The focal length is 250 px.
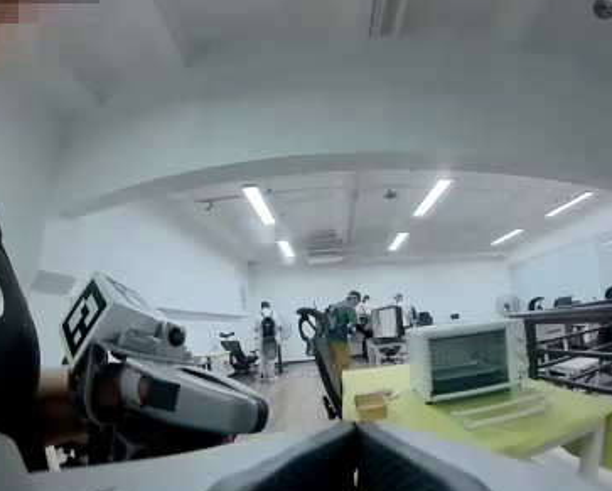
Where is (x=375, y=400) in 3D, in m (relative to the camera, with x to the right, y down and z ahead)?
(0.244, 0.577, 0.809)

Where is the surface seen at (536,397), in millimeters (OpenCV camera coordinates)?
(647, 408, 448)

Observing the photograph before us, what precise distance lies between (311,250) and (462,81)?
4.291 metres

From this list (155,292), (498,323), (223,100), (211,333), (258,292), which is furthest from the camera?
(258,292)

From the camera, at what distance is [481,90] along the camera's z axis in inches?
66.89

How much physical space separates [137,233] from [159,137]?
1691mm

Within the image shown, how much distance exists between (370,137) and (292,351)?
4.652 metres

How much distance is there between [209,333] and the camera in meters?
4.628

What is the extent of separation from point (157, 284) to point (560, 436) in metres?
4.078

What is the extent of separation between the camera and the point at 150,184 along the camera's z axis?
6.038 ft

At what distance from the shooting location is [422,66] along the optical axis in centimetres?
179.4

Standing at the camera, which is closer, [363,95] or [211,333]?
[363,95]

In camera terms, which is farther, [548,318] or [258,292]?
[258,292]

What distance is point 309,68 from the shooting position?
1.910 metres

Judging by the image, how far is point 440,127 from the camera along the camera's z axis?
1655 millimetres

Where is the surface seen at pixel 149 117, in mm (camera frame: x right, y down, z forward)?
(-1313, -1089, 2003)

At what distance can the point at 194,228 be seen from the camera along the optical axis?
14.729ft

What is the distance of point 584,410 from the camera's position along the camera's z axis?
0.333 meters

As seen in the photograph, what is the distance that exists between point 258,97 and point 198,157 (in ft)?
2.078

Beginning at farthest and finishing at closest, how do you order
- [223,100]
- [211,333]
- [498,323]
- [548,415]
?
[211,333] > [223,100] > [498,323] > [548,415]

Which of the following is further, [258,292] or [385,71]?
[258,292]

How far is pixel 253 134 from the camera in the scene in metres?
1.793

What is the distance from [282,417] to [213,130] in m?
3.003
